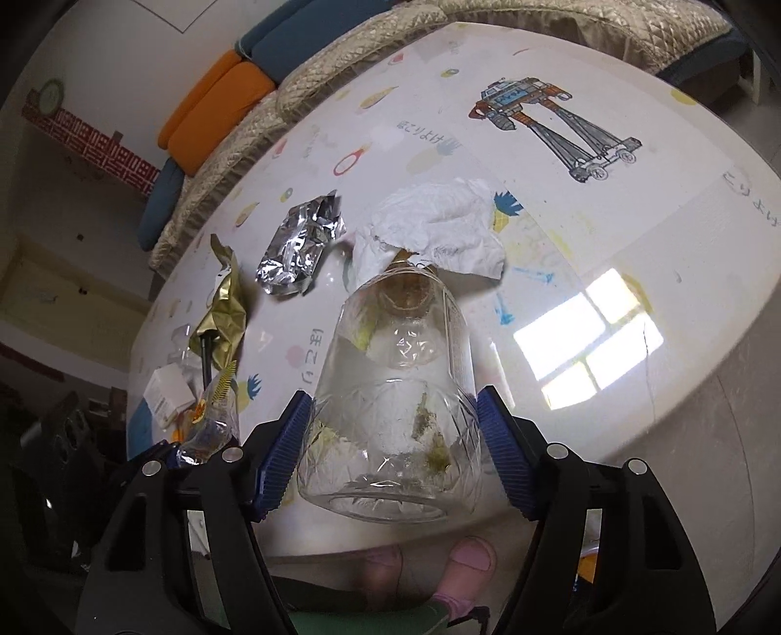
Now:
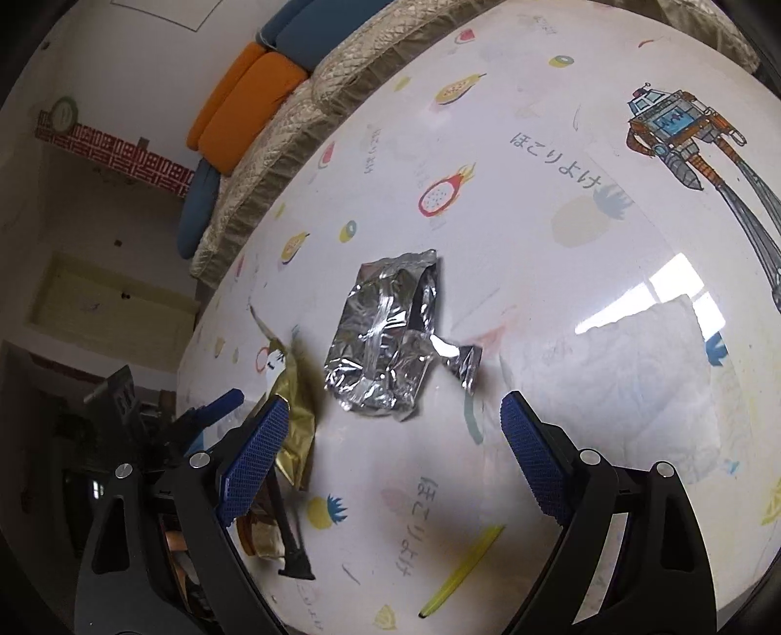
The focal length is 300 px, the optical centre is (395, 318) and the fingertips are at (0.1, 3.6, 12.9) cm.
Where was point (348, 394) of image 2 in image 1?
[270, 281]
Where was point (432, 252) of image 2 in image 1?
[334, 191]
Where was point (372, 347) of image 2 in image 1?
[289, 249]
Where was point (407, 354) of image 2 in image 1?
[308, 244]
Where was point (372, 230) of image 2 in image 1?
[302, 191]
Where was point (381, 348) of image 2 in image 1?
[295, 249]
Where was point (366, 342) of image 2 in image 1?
[286, 247]
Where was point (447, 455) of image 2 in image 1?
[330, 307]
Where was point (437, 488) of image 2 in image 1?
[322, 334]
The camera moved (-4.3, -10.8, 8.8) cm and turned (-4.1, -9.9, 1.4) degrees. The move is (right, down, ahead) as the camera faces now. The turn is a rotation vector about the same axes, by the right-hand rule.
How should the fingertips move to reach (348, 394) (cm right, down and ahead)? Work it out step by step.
Match in image 1: (270, 281)
Lens distortion: small
Corrected for the turn = (270, 281) rotated by (4.1, 9.9, -1.4) degrees = (325, 264)
Disparity in y = 264 - 394 = -130 px
Pixels from centre = 264 - 318 = -54 px
Depth = (focal length * move down - pixels from centre * move ahead) / disparity = (300 * (-10.8) - (-54) * 8.8) / (-130) = (-3240 - (-475.2)) / (-130) = -2764.8 / (-130) = 21.3 cm
Right of the camera: about -3.4 cm
Down from the camera: about 5.5 cm
From the fingertips = (right, down, depth) - fingertips = (-3.4, 5.5, 21.3) - (0.1, 3.6, 12.9) = (-3.5, 1.9, 8.4) cm
Between the fingers? no
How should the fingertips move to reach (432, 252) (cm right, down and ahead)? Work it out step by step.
Match in image 1: (334, 191)
Lens distortion: too large to triangulate
Depth by eye: about 20.4 cm
Right of the camera = (x - centre x) * depth / focal length = (432 - 395) * 20.4 / 300 = 2.5 cm
Down from the camera = (y - centre y) * depth / focal length = (252 - 318) * 20.4 / 300 = -4.5 cm
From the fingertips = (right, down, depth) - fingertips = (2.5, -4.5, 20.4) - (0.1, 3.6, 12.9) = (2.4, -8.1, 7.5) cm
Between the fingers? no
